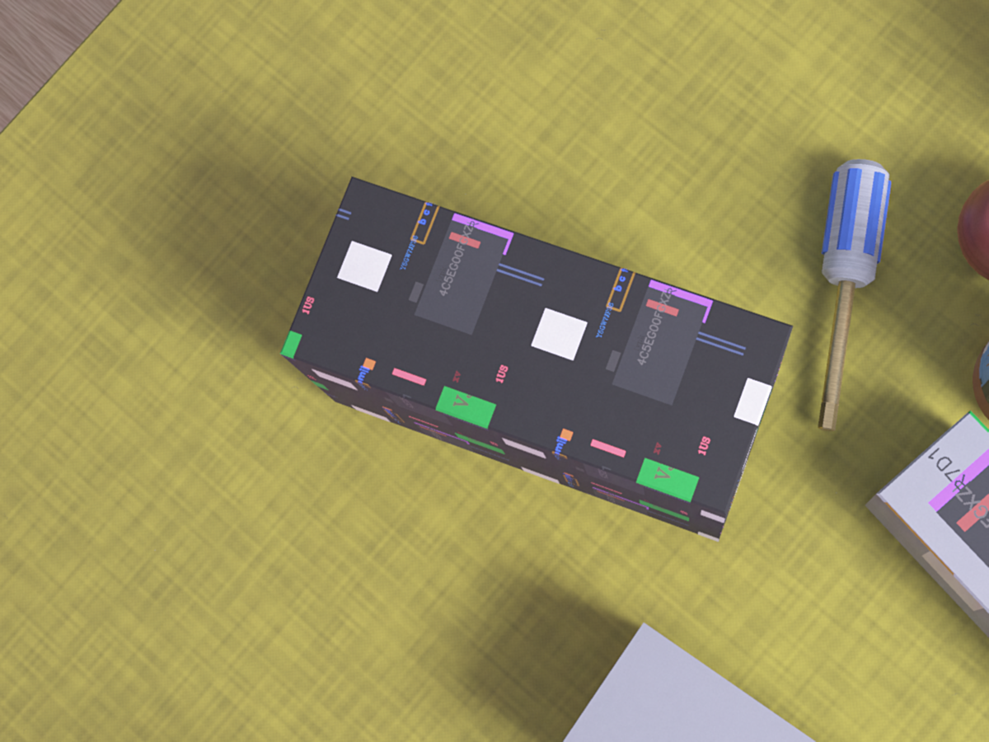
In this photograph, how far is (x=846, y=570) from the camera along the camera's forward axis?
611 mm

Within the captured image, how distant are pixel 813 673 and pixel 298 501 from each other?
208 mm

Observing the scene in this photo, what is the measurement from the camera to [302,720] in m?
0.622

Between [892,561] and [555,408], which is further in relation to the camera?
[892,561]

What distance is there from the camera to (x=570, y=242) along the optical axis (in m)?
0.648

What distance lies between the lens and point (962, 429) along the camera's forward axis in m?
0.580

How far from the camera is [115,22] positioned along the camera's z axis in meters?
0.688

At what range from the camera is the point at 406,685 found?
0.620 meters

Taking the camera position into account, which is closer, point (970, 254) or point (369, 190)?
point (369, 190)

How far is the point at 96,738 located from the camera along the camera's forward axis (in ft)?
2.065

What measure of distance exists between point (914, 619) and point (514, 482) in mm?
158

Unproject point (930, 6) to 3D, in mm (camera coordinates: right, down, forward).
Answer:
(175, -146, 651)

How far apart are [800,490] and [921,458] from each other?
55mm

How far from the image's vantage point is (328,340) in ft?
1.812

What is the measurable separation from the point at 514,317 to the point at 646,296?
0.045 m

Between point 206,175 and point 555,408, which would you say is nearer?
point 555,408

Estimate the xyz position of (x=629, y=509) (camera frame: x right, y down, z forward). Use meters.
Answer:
(0.052, 0.053, 0.623)
